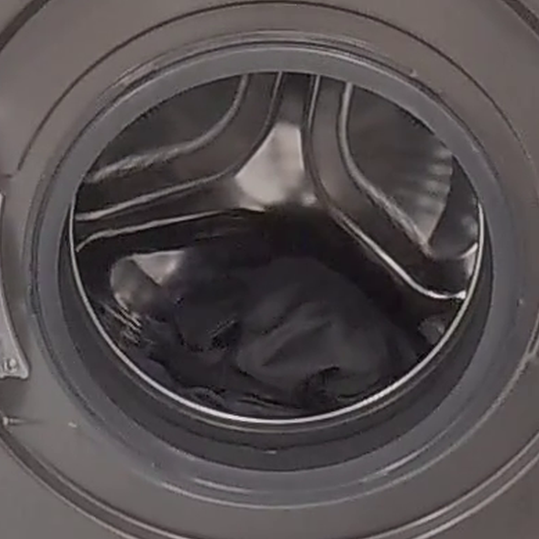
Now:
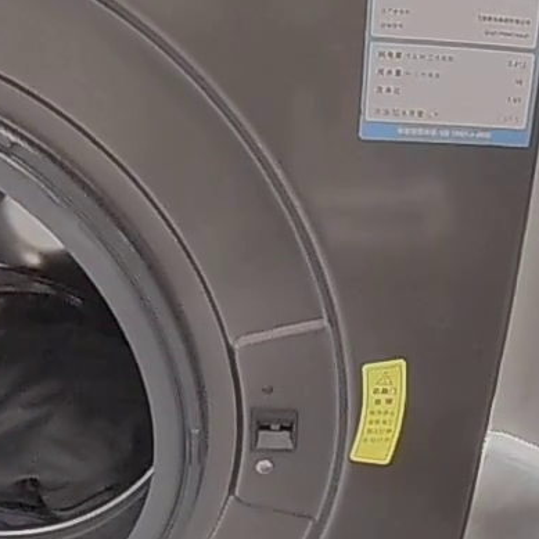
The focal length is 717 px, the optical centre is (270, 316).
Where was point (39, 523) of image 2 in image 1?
[329, 408]
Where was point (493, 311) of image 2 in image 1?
out of view
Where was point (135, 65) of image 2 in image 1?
[525, 48]
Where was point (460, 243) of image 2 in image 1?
out of view
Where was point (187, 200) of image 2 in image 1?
out of view
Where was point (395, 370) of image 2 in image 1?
out of view
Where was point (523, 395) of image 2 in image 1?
out of view
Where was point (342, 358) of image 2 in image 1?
out of view
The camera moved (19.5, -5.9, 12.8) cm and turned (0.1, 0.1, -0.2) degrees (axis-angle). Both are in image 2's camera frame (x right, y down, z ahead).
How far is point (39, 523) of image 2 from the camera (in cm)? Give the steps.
In image 1: (329, 408)
Lens distortion: too large to triangulate
Depth ≈ 45.5 cm
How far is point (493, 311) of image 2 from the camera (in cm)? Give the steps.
In image 1: out of view, so can't triangulate
Depth ≈ 29.2 cm
